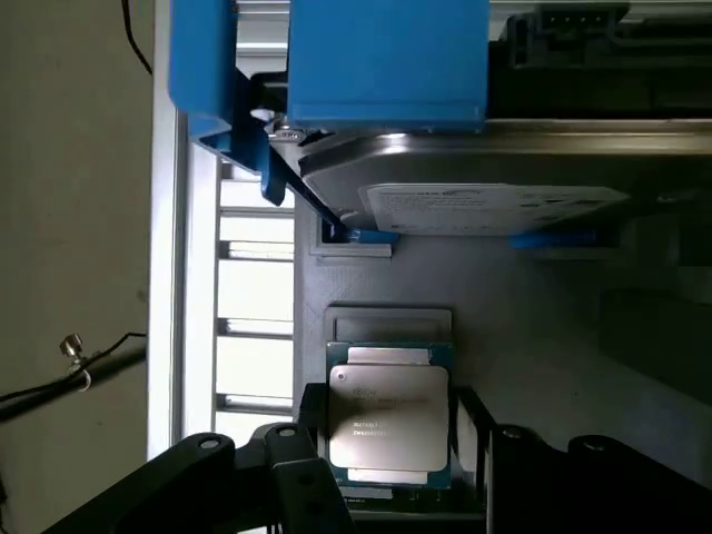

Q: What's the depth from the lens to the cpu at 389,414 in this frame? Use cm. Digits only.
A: 14.3
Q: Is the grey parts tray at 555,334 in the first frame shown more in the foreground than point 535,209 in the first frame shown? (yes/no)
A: No.
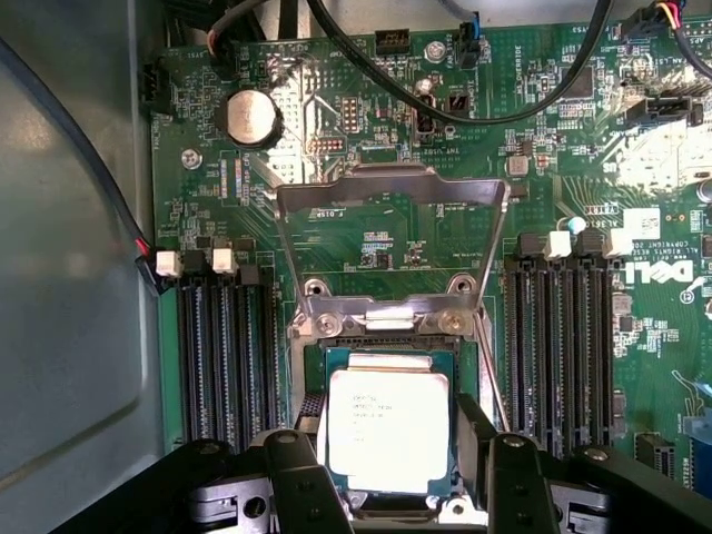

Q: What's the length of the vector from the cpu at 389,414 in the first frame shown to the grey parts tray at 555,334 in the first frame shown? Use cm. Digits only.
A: 10.3
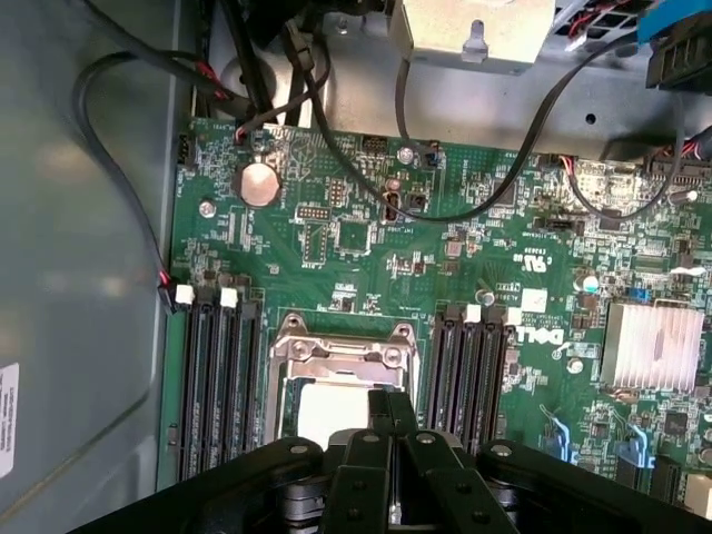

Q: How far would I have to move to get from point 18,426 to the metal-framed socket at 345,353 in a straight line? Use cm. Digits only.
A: 13.3
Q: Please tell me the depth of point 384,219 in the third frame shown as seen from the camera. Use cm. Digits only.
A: 22.0
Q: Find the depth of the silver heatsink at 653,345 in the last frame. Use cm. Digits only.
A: 22.2
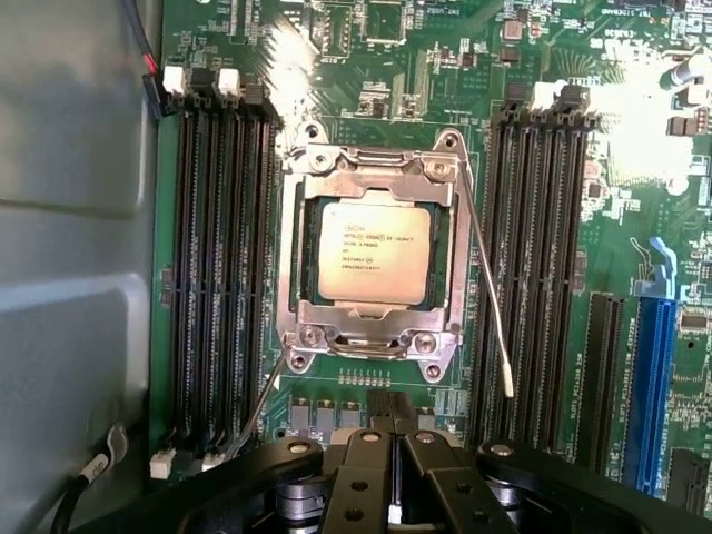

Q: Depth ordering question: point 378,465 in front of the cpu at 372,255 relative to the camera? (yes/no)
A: Yes.
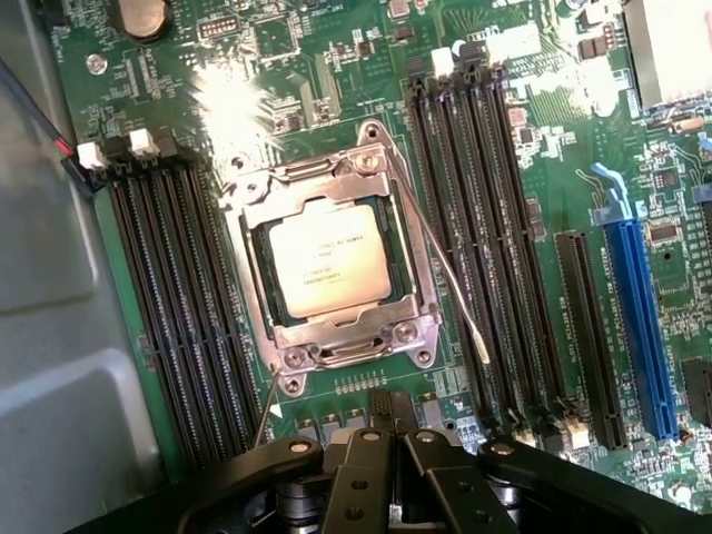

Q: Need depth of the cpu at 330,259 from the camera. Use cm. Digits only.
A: 17.2
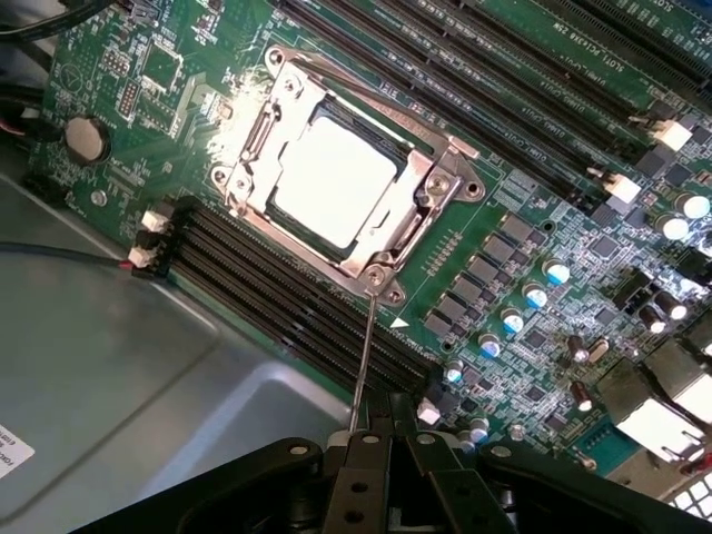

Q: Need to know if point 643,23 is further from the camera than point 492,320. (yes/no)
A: No.
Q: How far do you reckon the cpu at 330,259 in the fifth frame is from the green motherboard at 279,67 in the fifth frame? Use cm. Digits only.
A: 8.1
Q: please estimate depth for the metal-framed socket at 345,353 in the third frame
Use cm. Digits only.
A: 21.9
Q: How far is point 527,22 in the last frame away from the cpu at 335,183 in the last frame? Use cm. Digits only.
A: 8.9
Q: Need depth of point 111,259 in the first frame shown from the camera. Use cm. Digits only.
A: 110.6
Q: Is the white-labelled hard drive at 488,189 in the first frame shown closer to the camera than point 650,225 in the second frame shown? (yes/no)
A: Yes.
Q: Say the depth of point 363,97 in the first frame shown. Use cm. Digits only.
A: 5.5
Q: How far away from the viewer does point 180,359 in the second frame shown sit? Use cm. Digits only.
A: 17.0
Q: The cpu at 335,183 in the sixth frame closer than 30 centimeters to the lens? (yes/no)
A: Yes.
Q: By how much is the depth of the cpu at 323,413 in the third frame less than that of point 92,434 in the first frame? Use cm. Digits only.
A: 90.4
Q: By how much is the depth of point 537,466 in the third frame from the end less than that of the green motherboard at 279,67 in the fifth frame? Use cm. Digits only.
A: 8.2
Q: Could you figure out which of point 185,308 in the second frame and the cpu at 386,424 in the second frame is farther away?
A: point 185,308 in the second frame
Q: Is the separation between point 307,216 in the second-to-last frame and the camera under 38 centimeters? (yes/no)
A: Yes.
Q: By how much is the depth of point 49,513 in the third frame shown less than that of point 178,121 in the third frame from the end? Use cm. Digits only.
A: 3.7
